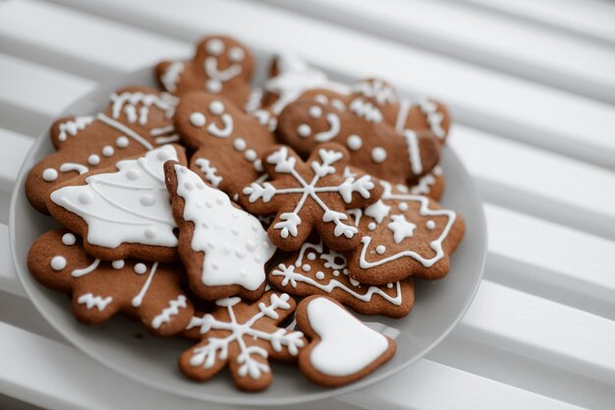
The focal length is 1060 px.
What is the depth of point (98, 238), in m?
0.530
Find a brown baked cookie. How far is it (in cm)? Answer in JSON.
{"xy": [110, 284], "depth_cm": 52.9}
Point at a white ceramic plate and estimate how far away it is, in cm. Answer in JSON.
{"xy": [285, 380], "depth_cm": 52.6}
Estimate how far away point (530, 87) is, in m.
0.729
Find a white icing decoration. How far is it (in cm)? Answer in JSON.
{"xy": [310, 191], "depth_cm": 56.7}
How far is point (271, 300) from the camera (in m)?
0.546
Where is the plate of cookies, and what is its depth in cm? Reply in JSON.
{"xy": [250, 228], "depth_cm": 55.5}
